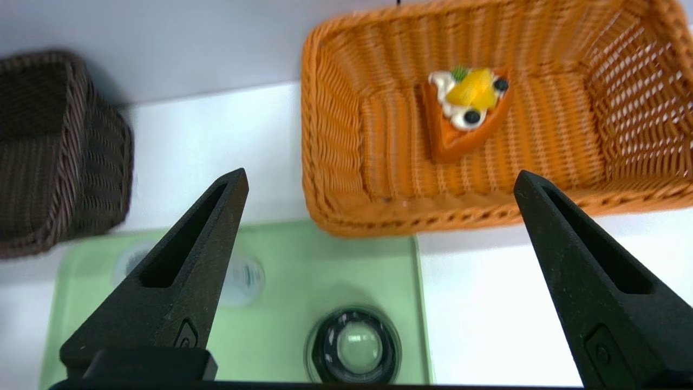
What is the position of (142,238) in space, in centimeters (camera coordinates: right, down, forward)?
(-22.5, 4.5, 37.9)

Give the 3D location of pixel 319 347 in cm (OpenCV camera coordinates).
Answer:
(-2.5, 12.4, 29.0)

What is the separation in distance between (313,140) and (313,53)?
8.3 centimetres

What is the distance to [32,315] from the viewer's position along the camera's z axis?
1.252 feet

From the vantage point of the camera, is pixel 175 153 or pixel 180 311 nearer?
pixel 180 311

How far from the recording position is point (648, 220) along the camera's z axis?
1.011ft

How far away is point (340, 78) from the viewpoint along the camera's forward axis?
34.1 centimetres

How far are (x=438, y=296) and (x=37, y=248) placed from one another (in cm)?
34.5

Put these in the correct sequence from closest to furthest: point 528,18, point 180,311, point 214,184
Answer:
point 180,311, point 214,184, point 528,18

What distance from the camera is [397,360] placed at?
0.925ft

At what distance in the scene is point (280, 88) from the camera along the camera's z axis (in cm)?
41.0

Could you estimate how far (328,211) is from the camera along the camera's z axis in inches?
10.55

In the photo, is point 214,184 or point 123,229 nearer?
point 214,184

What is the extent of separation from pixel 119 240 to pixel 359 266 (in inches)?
10.52

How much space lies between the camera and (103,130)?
14.01 inches

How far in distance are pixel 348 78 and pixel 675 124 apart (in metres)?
0.268

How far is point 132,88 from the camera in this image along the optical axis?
400 mm

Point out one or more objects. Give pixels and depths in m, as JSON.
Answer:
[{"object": "orange-tan basket", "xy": [335, 162], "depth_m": 0.309}, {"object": "cake wedge", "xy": [467, 111], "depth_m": 0.297}]
